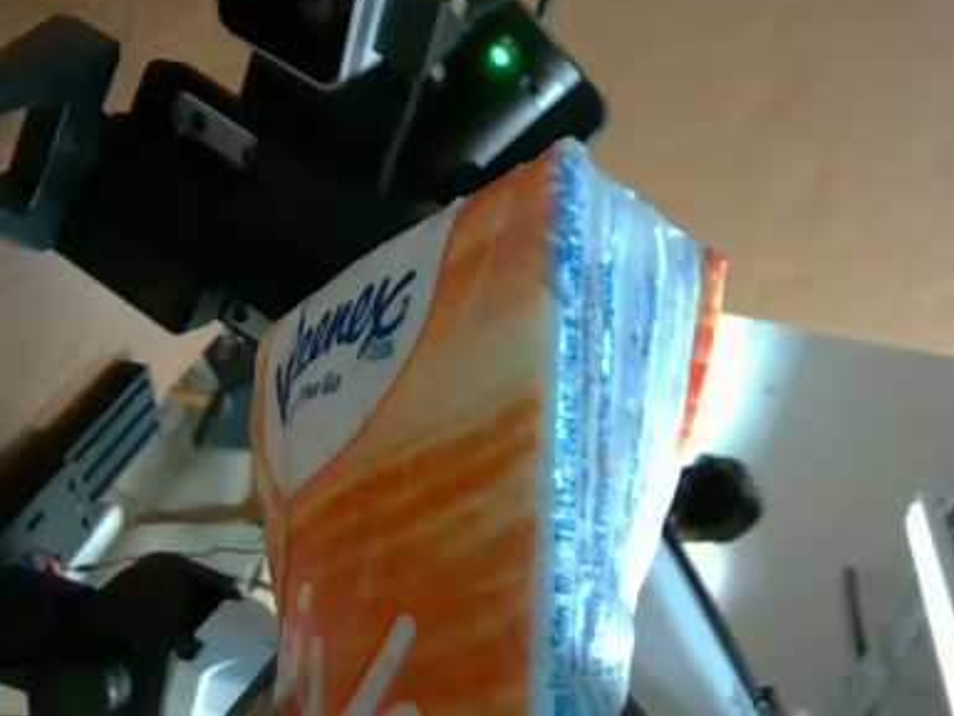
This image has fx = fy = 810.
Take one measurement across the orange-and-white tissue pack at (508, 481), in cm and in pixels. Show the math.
Actual size ≈ 4.1 cm
Opposite edges: (255, 464), (673, 493)
Size in pixels = sqrt((673 - 255)^2 + (493 - 464)^2) = 419 px
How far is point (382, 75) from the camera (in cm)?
22.2
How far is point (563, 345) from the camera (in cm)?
5.9
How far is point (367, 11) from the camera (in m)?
0.192
